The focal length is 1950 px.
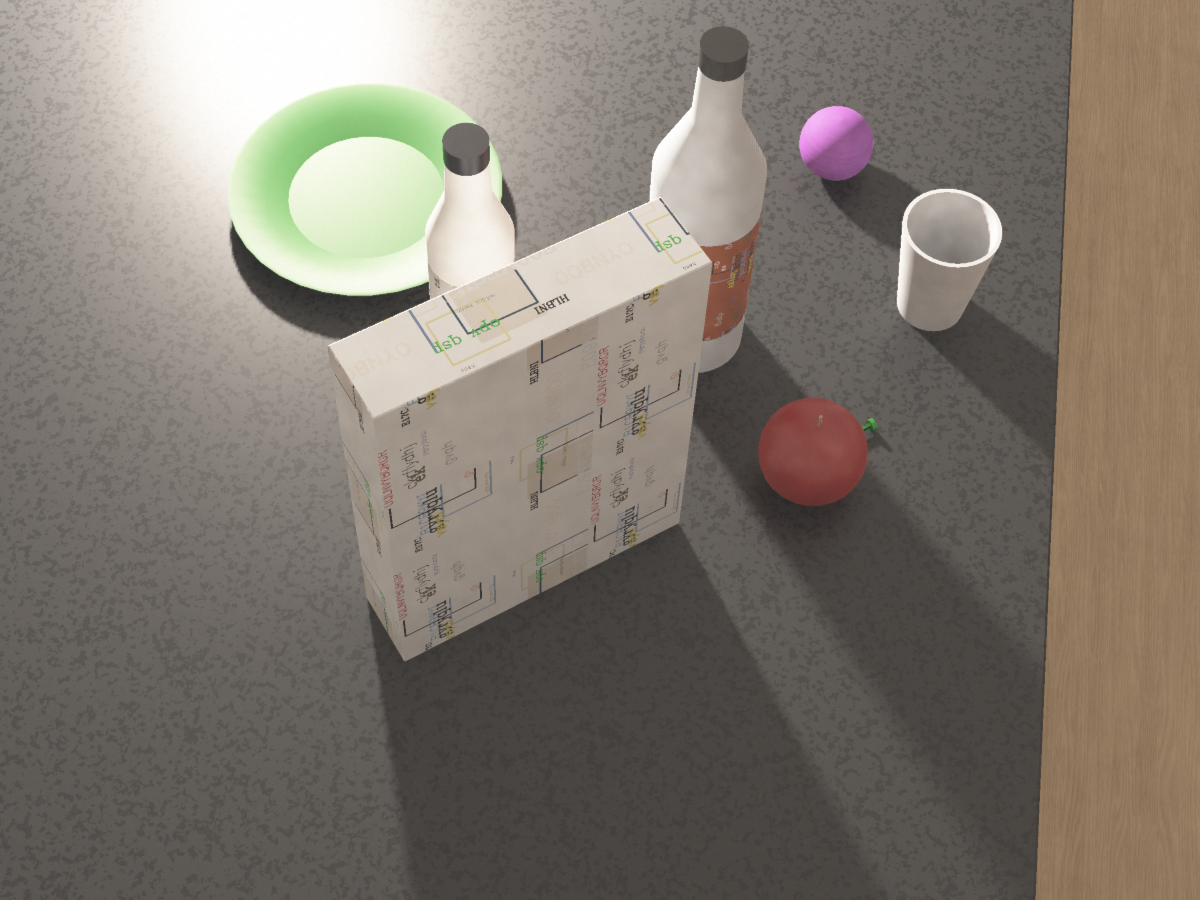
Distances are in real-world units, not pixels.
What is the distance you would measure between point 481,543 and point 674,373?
163 millimetres

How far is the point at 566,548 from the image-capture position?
1.290m

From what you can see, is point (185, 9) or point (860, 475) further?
point (185, 9)

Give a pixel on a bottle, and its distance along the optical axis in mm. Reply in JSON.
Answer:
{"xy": [717, 186], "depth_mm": 1254}

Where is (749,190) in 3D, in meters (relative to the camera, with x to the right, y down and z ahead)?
(0.097, -0.169, 1.266)

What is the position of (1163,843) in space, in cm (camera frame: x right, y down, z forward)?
(59.3, 41.4, 205.1)

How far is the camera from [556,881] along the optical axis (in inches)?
47.89

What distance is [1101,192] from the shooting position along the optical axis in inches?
99.11

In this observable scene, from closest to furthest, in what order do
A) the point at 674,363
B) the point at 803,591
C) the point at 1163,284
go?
the point at 674,363 < the point at 803,591 < the point at 1163,284

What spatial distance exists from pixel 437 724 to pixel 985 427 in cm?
45.1

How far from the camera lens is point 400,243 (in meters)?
1.472

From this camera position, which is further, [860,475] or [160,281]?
[160,281]

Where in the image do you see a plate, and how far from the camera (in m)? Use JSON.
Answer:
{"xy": [346, 186], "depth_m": 1.500}

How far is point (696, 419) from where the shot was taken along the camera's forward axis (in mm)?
1401

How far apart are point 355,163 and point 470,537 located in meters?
0.428

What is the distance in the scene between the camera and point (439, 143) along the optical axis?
151.8 centimetres

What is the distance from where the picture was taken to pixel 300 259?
1.452 meters

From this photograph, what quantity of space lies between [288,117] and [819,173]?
0.415 m

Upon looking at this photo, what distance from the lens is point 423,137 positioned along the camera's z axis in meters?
1.523
